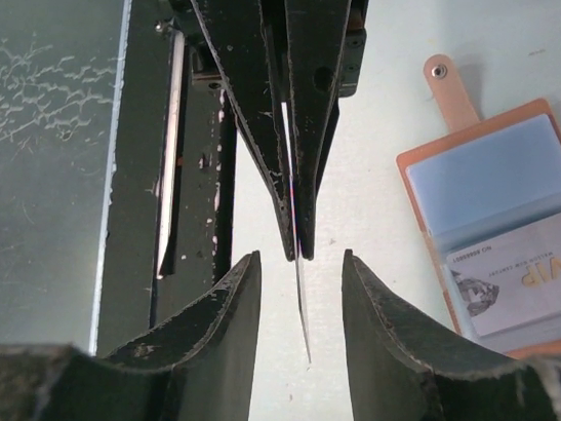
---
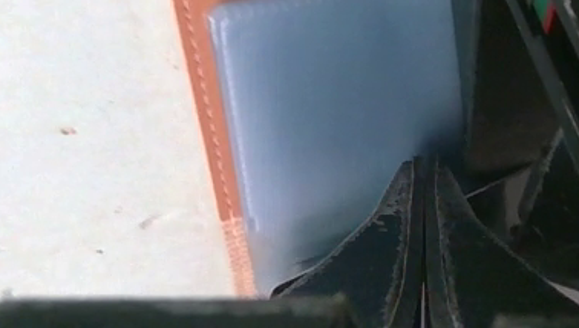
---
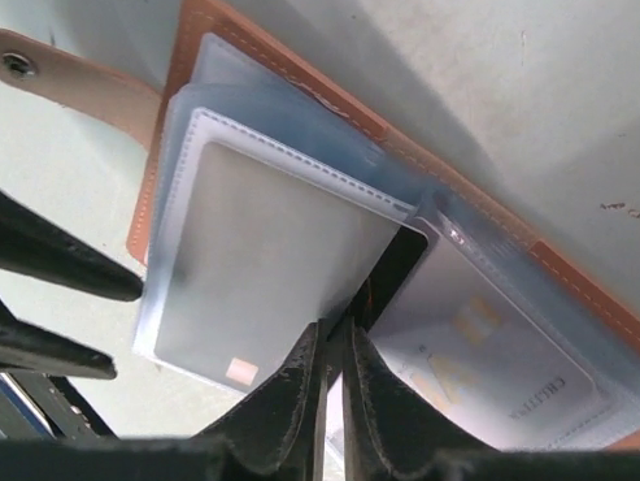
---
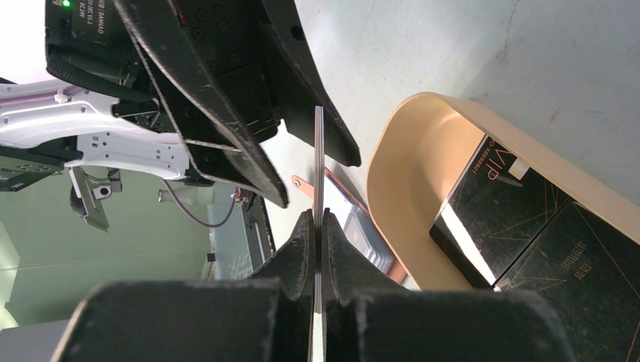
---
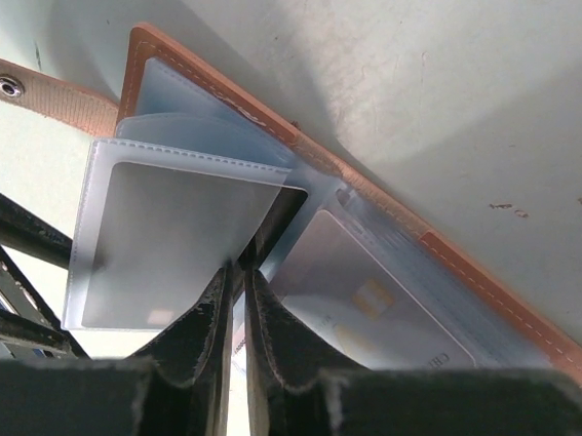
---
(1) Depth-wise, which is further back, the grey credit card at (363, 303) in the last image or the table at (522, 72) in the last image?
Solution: grey credit card
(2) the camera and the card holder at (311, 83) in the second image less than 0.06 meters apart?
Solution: No.
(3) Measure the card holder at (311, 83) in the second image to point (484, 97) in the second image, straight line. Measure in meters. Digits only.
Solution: 0.034
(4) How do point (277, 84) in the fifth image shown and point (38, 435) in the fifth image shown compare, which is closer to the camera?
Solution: point (38, 435) in the fifth image shown
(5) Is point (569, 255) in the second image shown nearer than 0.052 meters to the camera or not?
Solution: No.
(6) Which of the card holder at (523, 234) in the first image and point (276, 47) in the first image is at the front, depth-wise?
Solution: point (276, 47) in the first image
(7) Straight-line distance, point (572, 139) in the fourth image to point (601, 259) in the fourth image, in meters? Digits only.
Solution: 0.062
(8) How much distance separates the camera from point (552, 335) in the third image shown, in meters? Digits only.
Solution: 0.117
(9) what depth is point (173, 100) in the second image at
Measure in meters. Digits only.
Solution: 0.132
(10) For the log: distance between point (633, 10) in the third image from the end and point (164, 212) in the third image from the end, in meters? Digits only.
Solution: 0.108
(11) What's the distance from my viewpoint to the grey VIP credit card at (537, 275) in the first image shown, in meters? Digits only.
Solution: 0.254
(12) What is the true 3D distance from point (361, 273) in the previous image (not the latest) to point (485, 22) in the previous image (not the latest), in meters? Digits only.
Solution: 0.203
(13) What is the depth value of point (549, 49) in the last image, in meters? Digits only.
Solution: 0.093
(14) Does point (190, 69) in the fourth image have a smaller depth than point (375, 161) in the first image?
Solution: Yes.
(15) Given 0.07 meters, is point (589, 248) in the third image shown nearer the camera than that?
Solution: No.
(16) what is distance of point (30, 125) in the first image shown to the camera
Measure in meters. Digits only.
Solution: 0.502
